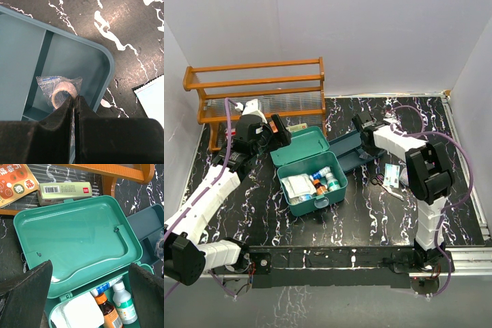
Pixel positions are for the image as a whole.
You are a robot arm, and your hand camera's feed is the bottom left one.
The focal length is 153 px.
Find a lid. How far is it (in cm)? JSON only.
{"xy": [72, 236], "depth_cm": 29.6}
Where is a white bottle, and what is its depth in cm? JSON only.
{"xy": [124, 304], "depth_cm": 35.8}
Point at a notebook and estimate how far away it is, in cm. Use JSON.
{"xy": [4, 178], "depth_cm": 31.4}
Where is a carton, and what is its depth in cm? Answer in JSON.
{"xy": [65, 190], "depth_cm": 32.1}
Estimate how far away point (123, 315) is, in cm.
36.0
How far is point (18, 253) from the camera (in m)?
0.32
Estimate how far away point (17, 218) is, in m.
0.26
